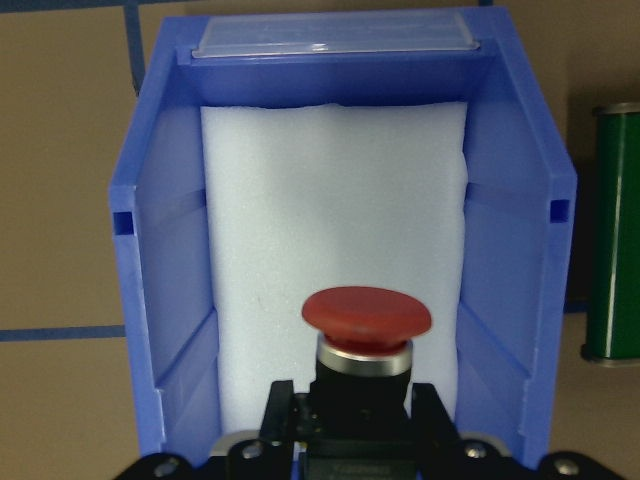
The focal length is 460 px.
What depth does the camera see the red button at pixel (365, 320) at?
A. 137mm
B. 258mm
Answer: A
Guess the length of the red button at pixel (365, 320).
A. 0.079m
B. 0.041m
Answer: B
